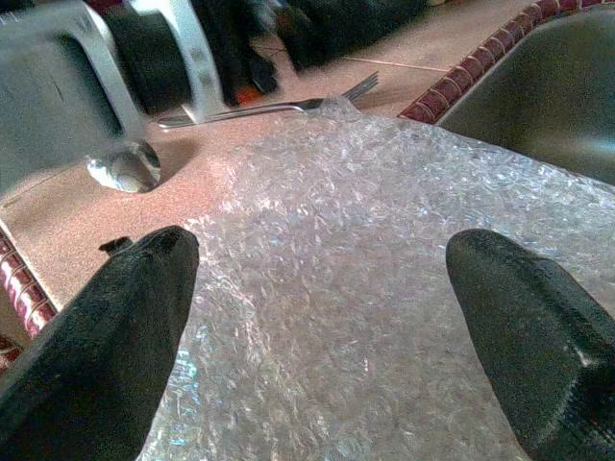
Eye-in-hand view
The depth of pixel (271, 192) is 169 millimetres.
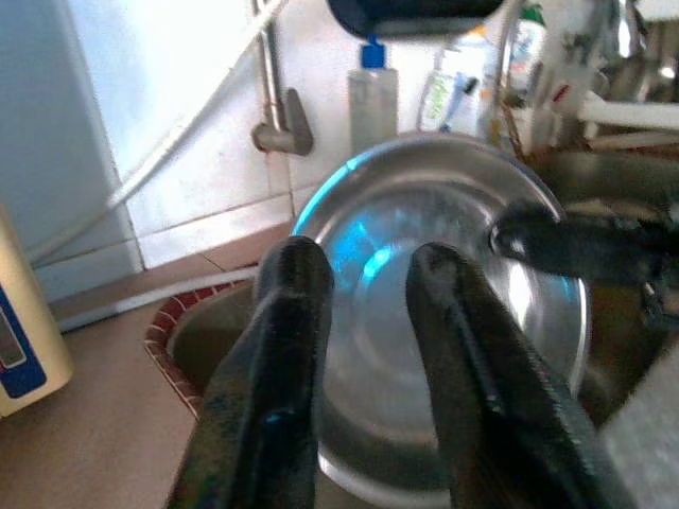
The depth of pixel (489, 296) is 75 millimetres.
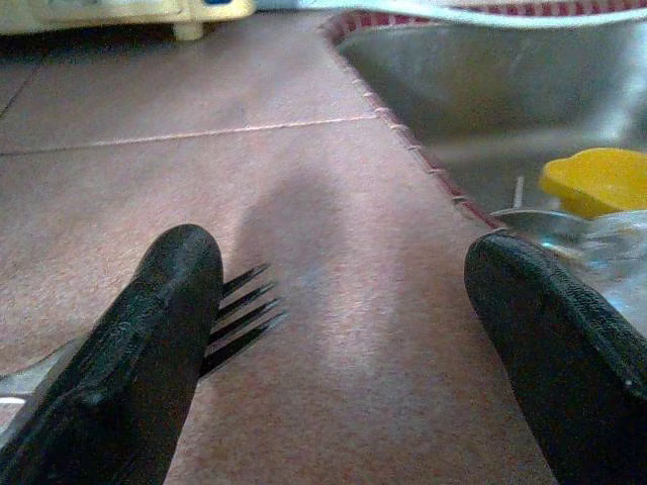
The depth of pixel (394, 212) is 154 millimetres.
